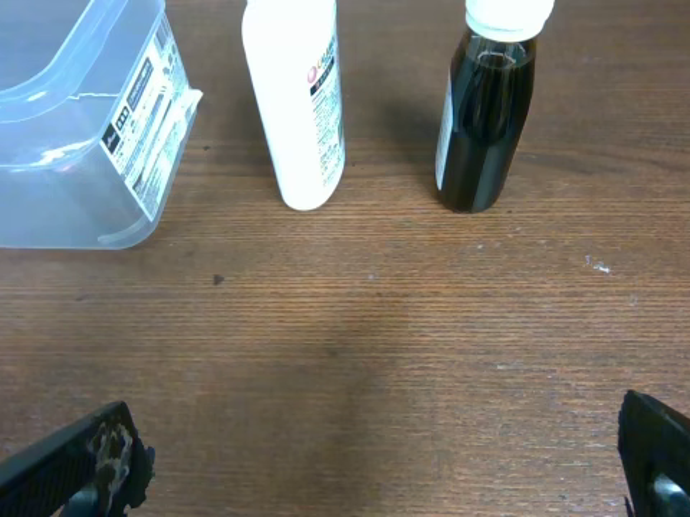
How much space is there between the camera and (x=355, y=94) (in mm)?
292

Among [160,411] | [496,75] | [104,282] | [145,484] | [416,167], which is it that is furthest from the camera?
[416,167]

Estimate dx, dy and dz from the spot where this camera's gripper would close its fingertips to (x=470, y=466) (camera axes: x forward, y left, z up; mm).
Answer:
(83, -46, -46)

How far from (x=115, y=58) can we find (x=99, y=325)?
0.118 m

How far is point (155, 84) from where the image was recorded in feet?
0.739

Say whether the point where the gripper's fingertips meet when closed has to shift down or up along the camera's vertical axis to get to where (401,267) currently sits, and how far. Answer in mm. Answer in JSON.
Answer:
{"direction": "up", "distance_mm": 30}

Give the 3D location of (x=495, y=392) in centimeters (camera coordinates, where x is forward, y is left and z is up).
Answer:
(19.2, -6.3, -5.6)

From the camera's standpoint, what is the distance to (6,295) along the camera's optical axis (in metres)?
0.231

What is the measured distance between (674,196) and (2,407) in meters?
0.336

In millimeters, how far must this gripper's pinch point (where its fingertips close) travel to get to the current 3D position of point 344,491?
98

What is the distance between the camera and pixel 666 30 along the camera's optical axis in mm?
310

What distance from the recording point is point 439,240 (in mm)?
232

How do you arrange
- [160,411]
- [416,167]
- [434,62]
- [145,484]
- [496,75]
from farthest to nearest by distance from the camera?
[434,62], [416,167], [160,411], [496,75], [145,484]

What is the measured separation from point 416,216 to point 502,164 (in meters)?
0.050

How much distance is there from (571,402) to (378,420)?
7.9 centimetres

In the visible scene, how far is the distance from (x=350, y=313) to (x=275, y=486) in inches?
3.03

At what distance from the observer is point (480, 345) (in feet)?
0.666

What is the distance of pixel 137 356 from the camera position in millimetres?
210

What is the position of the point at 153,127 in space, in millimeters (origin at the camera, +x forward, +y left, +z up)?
(226, 92, 63)

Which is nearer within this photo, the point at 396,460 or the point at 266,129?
the point at 396,460

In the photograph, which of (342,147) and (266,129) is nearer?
(266,129)

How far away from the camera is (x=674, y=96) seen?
0.906ft

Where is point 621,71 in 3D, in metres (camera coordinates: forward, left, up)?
(0.291, -0.178, 0.120)

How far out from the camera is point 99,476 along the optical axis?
0.080 metres

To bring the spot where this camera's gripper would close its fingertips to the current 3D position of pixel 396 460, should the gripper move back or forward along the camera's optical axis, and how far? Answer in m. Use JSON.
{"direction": "forward", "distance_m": 0.086}

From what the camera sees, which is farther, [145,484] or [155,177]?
[155,177]

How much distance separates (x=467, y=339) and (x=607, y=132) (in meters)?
0.158
